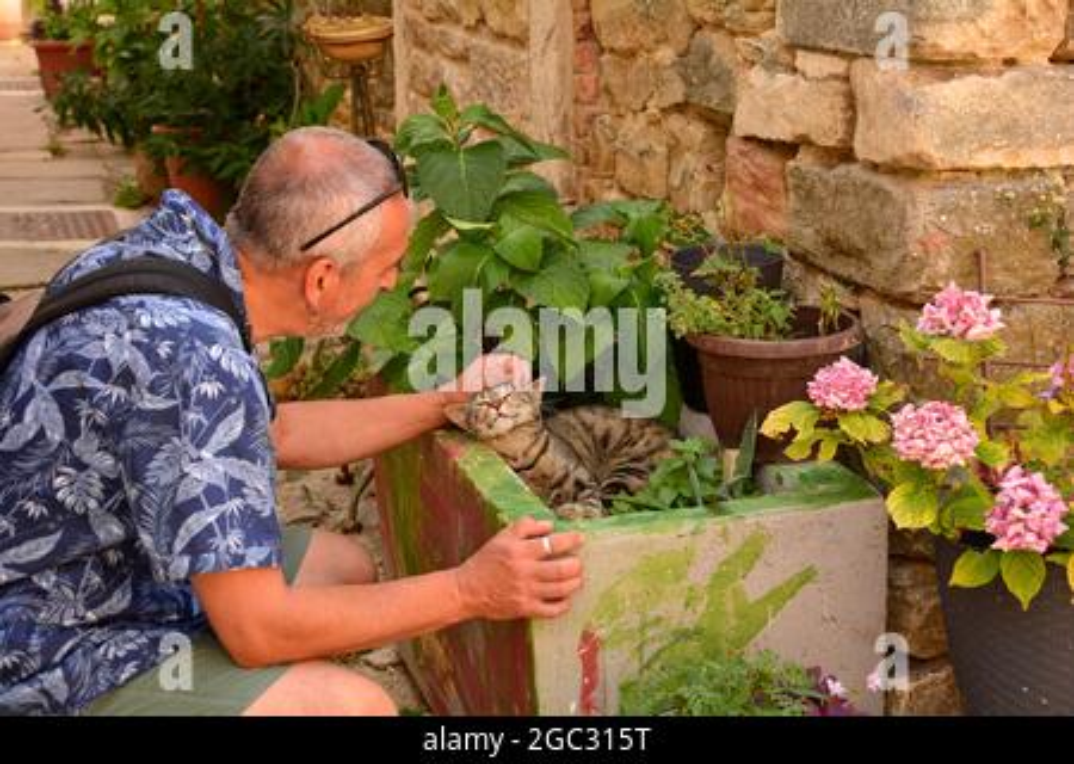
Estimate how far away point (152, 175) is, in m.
8.117
